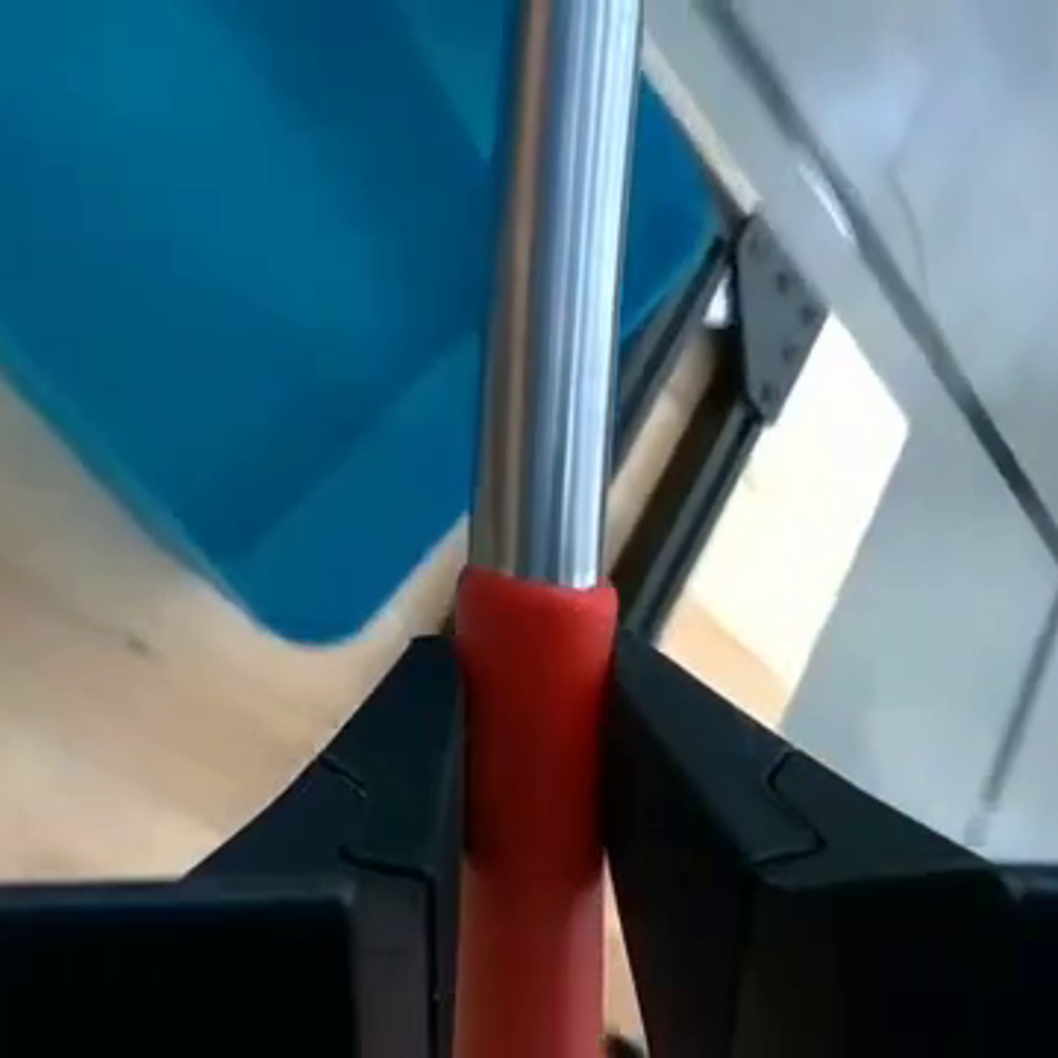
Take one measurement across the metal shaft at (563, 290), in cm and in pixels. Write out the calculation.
Real span ≈ 1.2 cm
Opposite edges: (494, 285), (614, 294)
Span in the image = √((614 − 494)² + (294 − 285)²) = 120 px
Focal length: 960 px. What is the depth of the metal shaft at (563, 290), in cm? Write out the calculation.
Distance from the camera = focal length × real span ÷ span in the image = 960 × 1.2 ÷ 120 = 9.6 cm
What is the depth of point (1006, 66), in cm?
216.6
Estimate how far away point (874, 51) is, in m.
1.888
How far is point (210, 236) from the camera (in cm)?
26.9
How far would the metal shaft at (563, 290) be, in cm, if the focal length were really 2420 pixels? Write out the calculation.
Distance from the camera = focal length × real span ÷ span in the image = 2420 × 1.2 ÷ 120 = 24.2 cm
